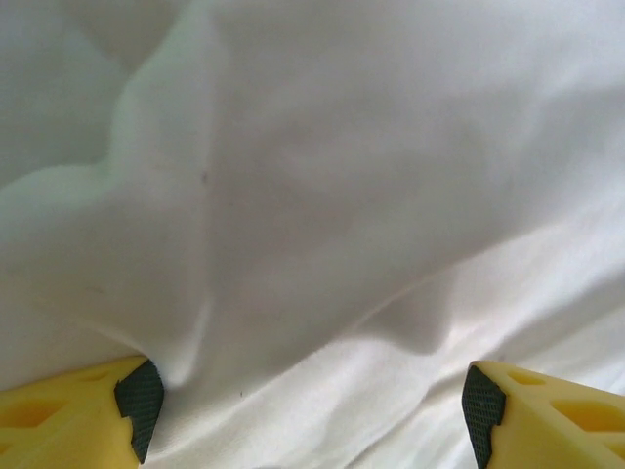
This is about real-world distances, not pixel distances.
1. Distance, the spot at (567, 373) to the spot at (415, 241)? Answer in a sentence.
The estimated distance from the spot at (415, 241) to the spot at (567, 373) is 3.4in.
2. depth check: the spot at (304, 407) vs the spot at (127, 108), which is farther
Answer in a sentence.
Of the spot at (304, 407) and the spot at (127, 108), the one with the larger depth is the spot at (304, 407).
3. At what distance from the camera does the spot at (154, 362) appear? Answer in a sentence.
The estimated depth of the spot at (154, 362) from the camera is 3.6in.
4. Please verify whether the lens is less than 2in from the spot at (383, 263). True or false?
False.
